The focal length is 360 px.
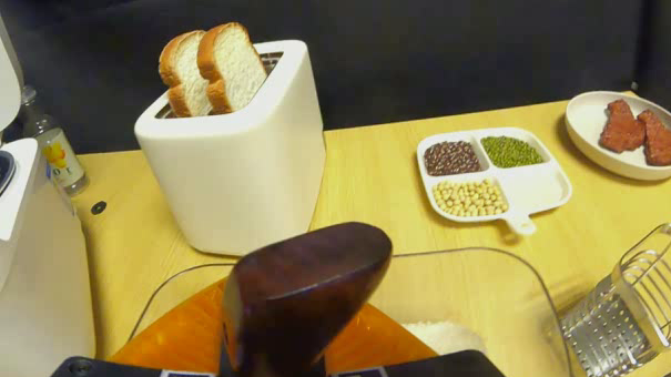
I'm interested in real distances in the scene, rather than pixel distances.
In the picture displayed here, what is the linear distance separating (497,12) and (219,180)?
0.530 meters

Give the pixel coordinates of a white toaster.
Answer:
[239,170]

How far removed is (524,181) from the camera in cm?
33.7

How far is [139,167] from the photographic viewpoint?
0.460 meters

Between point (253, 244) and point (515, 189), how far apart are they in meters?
0.260

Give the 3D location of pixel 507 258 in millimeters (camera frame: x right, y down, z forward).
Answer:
(150, 75, 277)

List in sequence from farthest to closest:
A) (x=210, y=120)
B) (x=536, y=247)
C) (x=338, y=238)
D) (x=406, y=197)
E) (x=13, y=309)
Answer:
(x=406, y=197) → (x=536, y=247) → (x=210, y=120) → (x=13, y=309) → (x=338, y=238)

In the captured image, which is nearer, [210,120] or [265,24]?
[210,120]

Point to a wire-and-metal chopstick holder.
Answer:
(638, 308)

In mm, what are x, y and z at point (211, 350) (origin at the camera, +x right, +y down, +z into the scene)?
(-33, 57, 92)

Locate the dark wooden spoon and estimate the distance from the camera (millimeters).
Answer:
(305, 297), 63 millimeters

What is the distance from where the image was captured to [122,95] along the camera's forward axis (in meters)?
0.496

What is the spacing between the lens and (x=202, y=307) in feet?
0.385

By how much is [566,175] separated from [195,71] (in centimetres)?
38.3

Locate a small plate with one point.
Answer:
(627,134)

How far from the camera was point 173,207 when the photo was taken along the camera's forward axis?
11.00 inches

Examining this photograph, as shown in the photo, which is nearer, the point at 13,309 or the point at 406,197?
the point at 13,309

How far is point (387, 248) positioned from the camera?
0.237 ft

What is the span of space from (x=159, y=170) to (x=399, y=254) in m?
0.215

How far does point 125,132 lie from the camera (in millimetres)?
545

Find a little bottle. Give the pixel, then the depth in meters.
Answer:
[56, 150], 0.361 meters

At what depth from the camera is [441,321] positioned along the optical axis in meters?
0.242
